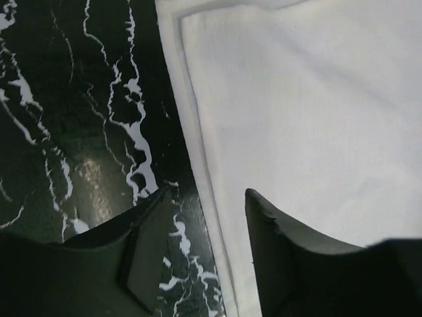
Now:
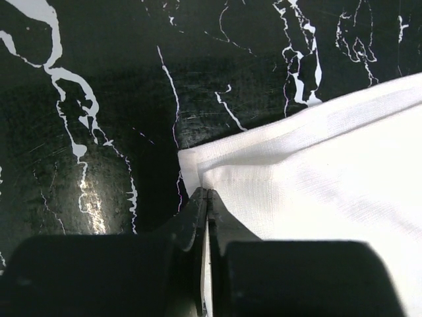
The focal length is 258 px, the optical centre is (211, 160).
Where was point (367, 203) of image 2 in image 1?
[343, 62]
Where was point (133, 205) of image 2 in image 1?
[131, 35]
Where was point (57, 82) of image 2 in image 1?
out of view
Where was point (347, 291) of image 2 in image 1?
on the gripper
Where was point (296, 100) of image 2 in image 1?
out of view
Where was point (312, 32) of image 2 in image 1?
out of view
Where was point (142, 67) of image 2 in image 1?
out of view
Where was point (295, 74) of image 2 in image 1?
out of view
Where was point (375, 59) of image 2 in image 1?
out of view
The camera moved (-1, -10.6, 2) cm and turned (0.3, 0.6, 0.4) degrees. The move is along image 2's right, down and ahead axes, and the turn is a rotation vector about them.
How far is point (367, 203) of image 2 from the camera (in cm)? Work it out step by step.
Match in image 1: (343, 62)
Lens distortion: small
Corrected for the turn = (343, 62) rotated by (-0.3, -0.6, -0.4) degrees = (339, 63)
Parallax in y = 63 - 203 = -140 px
Pixels from centre = 63 - 160 = -97 px
Depth = (focal length · move down - pixels from centre · move ahead) / parallax = (258 · (-10.6) - (-97) · 2) / (-140) = (-2734.8 - (-194)) / (-140) = -2540.8 / (-140) = 18.1 cm
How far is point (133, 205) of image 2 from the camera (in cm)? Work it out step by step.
Match in image 1: (131, 35)
Lens distortion: small
Corrected for the turn = (131, 35) rotated by (-0.3, -0.6, -0.4) degrees = (127, 37)
Parallax in y = 37 - 205 = -168 px
Pixels from centre = 37 - 160 = -123 px
Depth = (focal length · move down - pixels from centre · move ahead) / parallax = (258 · (-10.6) - (-123) · 2) / (-168) = (-2734.8 - (-246)) / (-168) = -2488.8 / (-168) = 14.8 cm
